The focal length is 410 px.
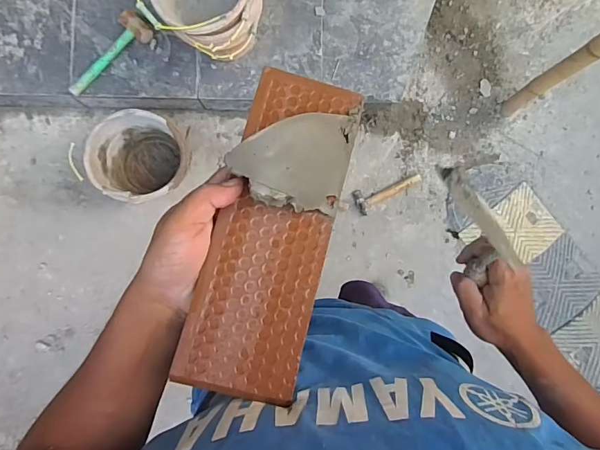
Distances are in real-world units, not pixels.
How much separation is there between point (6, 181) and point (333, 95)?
5.056 ft

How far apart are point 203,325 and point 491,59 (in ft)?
5.409

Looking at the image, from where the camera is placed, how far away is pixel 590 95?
5.113ft

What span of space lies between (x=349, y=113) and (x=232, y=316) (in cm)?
18.8

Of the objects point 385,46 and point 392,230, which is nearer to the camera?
point 385,46

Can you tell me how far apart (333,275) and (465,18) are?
3.640 feet

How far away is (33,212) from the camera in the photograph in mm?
1500

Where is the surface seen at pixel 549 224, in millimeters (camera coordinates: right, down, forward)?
(945, -1, 1487)

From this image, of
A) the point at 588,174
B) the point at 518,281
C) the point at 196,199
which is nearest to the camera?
the point at 196,199

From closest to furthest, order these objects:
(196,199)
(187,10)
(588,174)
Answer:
(196,199) → (187,10) → (588,174)

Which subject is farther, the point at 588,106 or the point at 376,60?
the point at 588,106

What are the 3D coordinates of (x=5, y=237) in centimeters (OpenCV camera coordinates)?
(-100.2, 4.4, 150.7)

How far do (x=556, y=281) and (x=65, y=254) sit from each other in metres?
1.764

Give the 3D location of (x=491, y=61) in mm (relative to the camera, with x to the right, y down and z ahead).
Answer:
(746, -637, 1550)

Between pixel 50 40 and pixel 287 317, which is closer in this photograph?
pixel 287 317

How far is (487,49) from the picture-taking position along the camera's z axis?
1.547 metres

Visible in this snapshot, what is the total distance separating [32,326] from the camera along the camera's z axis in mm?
1549

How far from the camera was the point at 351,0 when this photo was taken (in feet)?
4.541

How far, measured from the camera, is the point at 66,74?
142.3 cm

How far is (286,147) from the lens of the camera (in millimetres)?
306

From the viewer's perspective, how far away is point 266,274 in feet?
1.047

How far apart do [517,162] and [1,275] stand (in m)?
1.907

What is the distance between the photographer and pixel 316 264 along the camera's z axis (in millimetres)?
323
